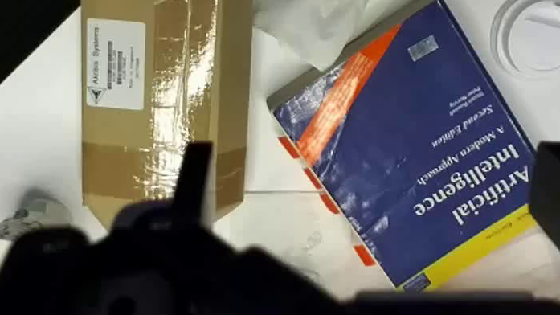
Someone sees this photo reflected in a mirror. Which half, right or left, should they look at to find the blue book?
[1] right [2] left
[2] left
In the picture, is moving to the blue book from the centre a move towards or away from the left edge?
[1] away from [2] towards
[1] away from
